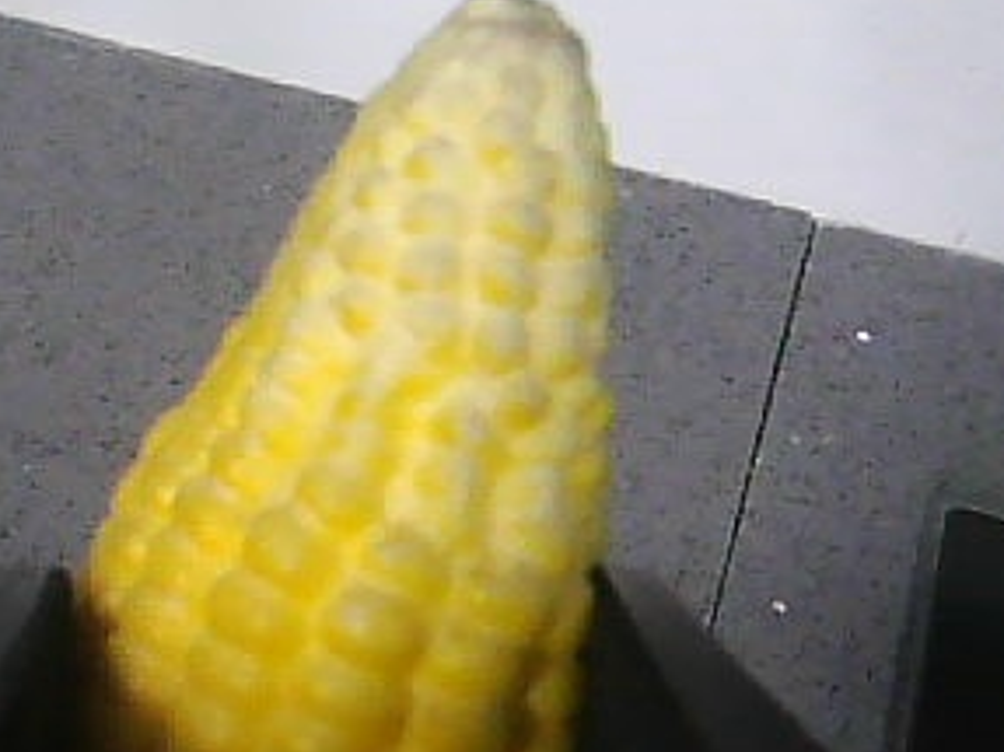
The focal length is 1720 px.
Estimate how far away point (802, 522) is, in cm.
55.0
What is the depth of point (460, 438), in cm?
10.8
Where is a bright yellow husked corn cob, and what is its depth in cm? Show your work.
Pixel: (334, 596)
Edge pixels: (95, 551), (587, 622)
Span in the image = sqrt((587 - 95)^2 + (622 - 551)^2) = 497 px
Physical span: about 3.3 cm
Distance from the camera = focal length * physical span / span in the image = 1720 * 3.3 / 497 = 11.4 cm
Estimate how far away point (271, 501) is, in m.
0.11
